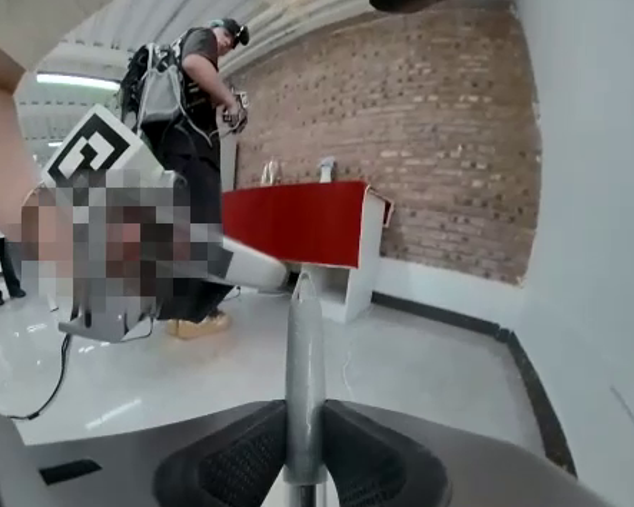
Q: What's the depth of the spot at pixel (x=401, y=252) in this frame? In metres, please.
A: 1.523m
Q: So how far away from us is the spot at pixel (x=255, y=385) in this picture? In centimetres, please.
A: 60.3cm
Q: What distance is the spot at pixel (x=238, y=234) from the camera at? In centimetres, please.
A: 149.7cm
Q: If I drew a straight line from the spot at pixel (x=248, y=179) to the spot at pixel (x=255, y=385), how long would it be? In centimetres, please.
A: 221.2cm
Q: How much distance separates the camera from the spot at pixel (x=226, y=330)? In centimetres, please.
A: 95.0cm
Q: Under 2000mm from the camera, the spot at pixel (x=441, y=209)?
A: yes
